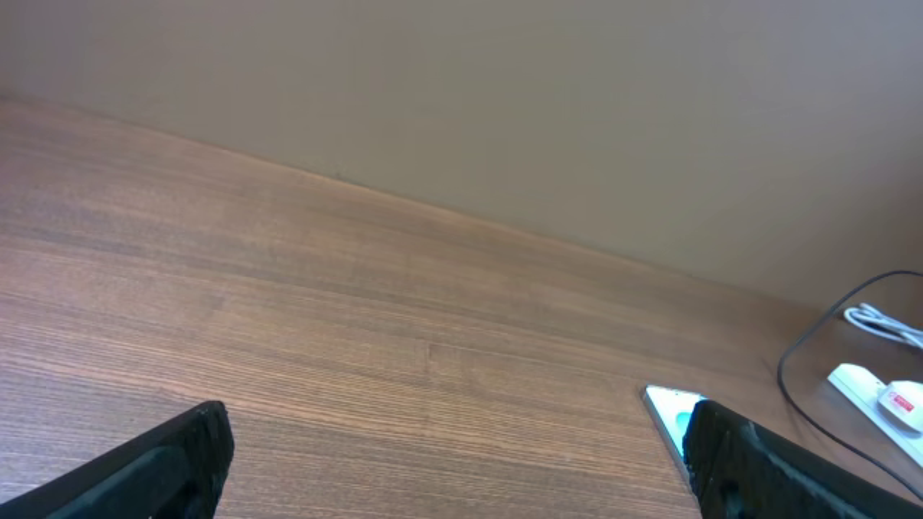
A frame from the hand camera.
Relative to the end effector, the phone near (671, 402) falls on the right.
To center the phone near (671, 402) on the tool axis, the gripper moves 7 inches right and 9 inches down.
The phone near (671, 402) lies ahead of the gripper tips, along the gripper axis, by 10 inches.
